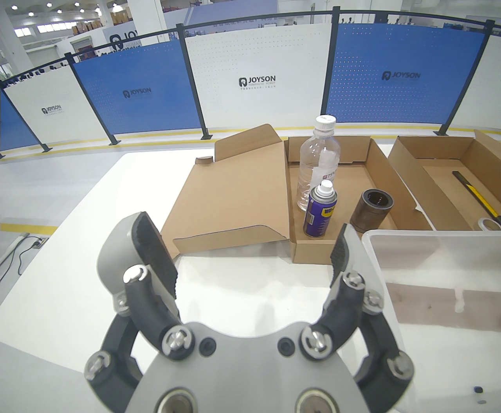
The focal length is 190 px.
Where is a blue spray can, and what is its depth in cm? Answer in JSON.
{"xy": [322, 201], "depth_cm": 28.8}
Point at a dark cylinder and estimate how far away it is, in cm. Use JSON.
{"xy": [374, 204], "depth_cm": 33.1}
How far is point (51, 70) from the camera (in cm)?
216.5
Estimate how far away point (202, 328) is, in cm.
6.5
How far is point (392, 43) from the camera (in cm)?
159.6
